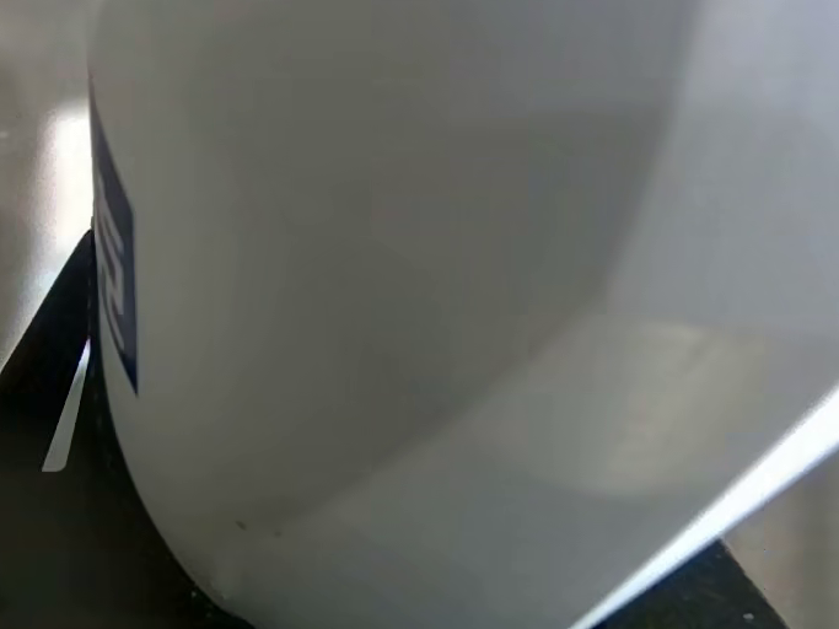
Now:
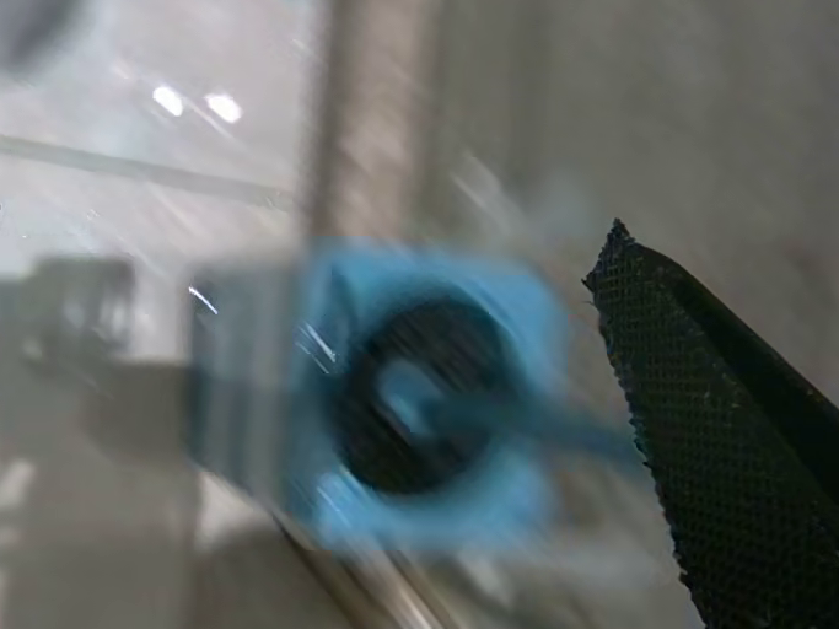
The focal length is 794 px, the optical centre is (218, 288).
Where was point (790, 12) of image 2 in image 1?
out of view
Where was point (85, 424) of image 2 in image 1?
out of view
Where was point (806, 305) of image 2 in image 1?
out of view
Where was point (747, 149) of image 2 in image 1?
out of view
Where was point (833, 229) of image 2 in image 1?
out of view
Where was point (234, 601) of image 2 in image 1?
out of view
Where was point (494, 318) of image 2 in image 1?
out of view
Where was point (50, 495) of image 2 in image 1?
out of view
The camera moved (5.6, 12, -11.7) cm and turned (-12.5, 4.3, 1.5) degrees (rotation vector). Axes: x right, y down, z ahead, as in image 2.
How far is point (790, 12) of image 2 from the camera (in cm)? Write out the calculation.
Match in image 1: out of view, so can't triangulate
Depth ≈ 57.0 cm
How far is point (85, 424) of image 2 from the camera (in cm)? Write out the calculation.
Match in image 1: out of view, so can't triangulate
Depth ≈ 40.9 cm
